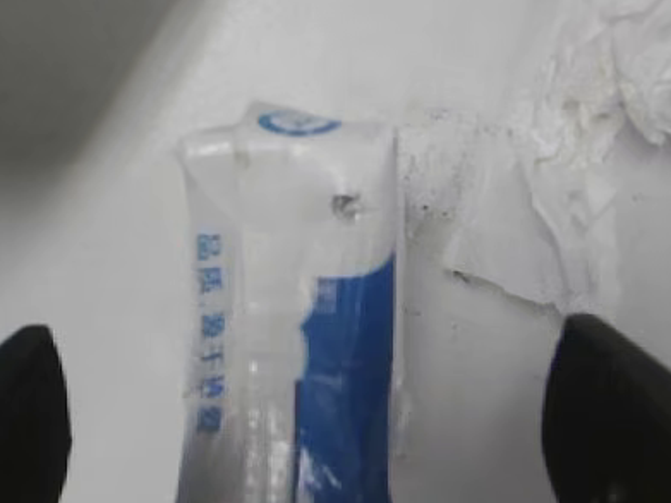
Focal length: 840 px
**Please report the distance between the lens and point <28, 428>. Reply in plain English.**
That's 4.2in.

**How much distance separates the camera from point <664, 162>? Reply in plain English.**
Maybe 9.0in.

**Determine whether the carton at pixel <289, 385> or point <169, 35> is closer to the camera. Reply in plain English.**
The closer one is the carton at pixel <289, 385>.

**From this vantage point, how far off is point <644, 167>? Reply in plain English.**
I'd say 9.0in.

**Now determine: point <568, 366> or point <205, 308>, which is farther from the camera? Reply in plain English.**
Point <205, 308> is farther.

**Say how far point <28, 428> is from the carton at pixel <289, 385>. Reply in plain English.**
It comes to 1.6in.

**What distance separates point <510, 332> from the camera? Reply in plain English.**
About 9.1in.

**Find the distance between point <510, 332> and point <664, 162>. Reply in plain English.**
It's about 2.4in.

